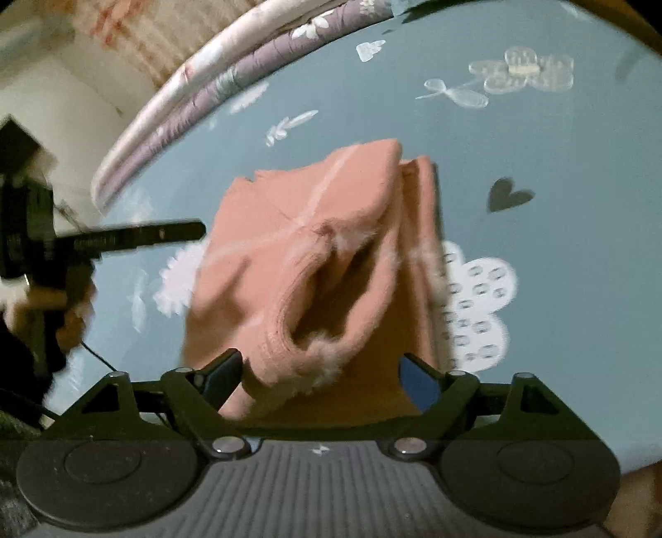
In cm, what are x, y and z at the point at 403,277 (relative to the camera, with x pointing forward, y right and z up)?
(22.5, 6.2, 0.4)

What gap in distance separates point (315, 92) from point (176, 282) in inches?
17.87

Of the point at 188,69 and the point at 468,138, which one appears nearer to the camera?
the point at 468,138

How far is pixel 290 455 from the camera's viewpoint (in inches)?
2.11

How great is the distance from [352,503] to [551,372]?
7.08 inches

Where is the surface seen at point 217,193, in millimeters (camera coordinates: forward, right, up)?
(515, -187, 162)

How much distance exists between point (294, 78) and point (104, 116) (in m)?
2.38

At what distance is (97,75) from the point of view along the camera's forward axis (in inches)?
67.74

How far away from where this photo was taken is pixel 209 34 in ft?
5.64

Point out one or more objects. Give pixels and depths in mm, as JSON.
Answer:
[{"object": "sheet", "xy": [559, 186], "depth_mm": 196}, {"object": "garment", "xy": [314, 232], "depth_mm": 186}]

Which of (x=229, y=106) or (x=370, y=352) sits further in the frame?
(x=229, y=106)

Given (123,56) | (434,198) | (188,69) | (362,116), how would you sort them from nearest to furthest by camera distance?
(434,198), (362,116), (188,69), (123,56)

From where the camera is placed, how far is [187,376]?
91mm

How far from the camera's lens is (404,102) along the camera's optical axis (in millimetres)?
369

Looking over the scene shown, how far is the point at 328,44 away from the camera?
0.71 meters

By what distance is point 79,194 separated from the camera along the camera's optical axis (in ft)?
5.34

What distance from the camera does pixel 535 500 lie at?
32mm

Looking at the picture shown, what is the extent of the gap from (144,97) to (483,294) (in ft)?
10.39
